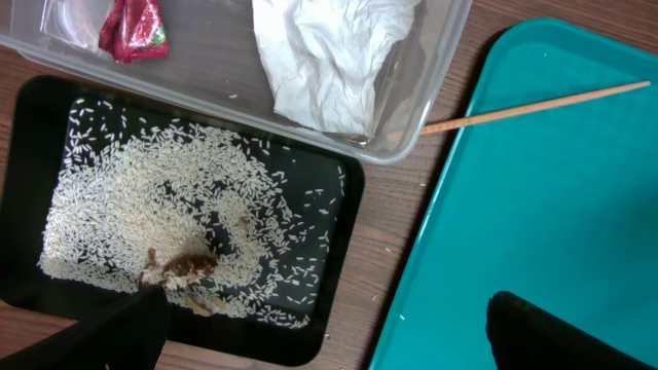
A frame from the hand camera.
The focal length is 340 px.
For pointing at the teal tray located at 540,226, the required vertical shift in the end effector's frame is down.
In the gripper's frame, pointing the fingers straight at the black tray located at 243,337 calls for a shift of 8.2 cm to the left and 19.6 cm down.
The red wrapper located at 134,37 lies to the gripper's left.
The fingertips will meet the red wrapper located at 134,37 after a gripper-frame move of 15.5 cm to the left, 6.3 cm up and 21.5 cm forward.
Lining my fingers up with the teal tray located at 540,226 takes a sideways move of 19.7 cm to the right.
